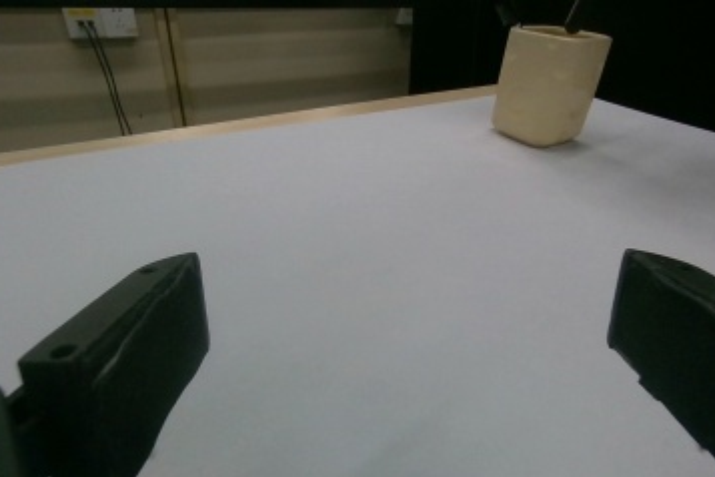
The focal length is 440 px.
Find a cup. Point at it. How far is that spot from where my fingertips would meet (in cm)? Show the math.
Where the fingertips would meet: pixel (402, 269), depth ≈ 11.4 cm
Cup: pixel (553, 61), depth ≈ 41.2 cm
Forward = object depth - fingertip depth = 41.2 - 11.4 = 29.8 cm
Right of the fingertips ≈ 17.0 cm
Down from the fingertips ≈ -17.9 cm
Total distance = sqrt(forward^2 + right^2 + down^2) = sqrt(29.8^2 + 17.0^2 + (-17.9)^2) = 38.7 cm
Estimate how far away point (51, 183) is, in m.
0.334
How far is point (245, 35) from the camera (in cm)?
144.8
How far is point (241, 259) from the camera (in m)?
0.268
